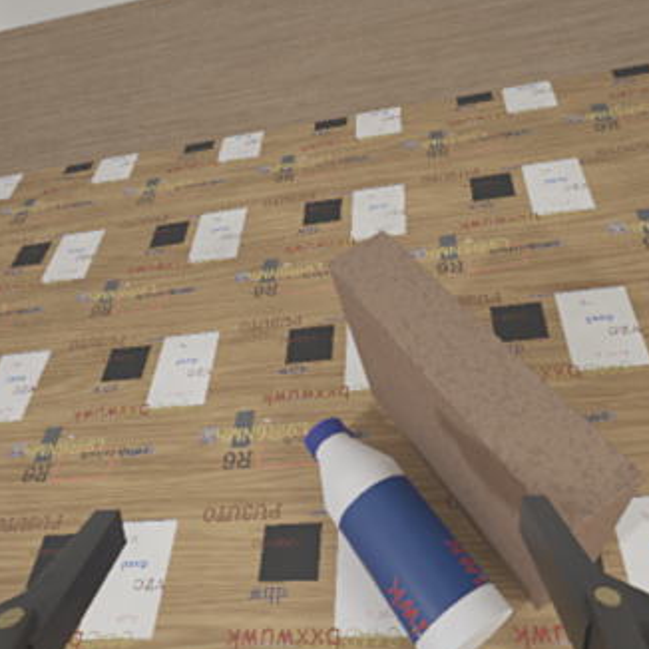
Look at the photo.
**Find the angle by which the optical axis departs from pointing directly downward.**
42 degrees

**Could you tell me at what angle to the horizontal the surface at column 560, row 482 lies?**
0 degrees

